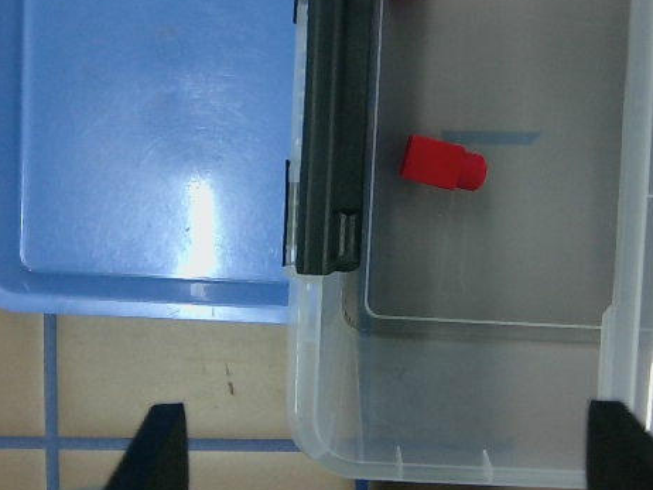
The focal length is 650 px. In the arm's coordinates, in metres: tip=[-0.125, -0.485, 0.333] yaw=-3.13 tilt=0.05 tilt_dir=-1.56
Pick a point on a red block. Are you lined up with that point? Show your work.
Red block: at (436, 163)
Going straight down, the gripper lands at: (356, 225)
Error right in the picture ≈ 0.054 m
Error up in the picture ≈ 0.048 m
Picture right, in the arm's axes = (cos(yaw), sin(yaw)) = (cos(-3.13), sin(-3.13)) = (-1.000, -0.012)
Picture up, in the arm's axes = (-sin(yaw), cos(yaw)) = (0.012, -1.000)
Move = error right × picture right + error up × picture up = 0.054 × (-1.000, -0.012) + 0.048 × (0.012, -1.000) = (-0.053, -0.049) m
New position = tip + move = (-0.125, -0.485) + (-0.053, -0.049) = (-0.178, -0.534) m
Distance to move = √((-0.053)² + (-0.049)²) = 0.072 m
Lined up (within 0.02 m)? 0.072 ≥ 0.02, so no
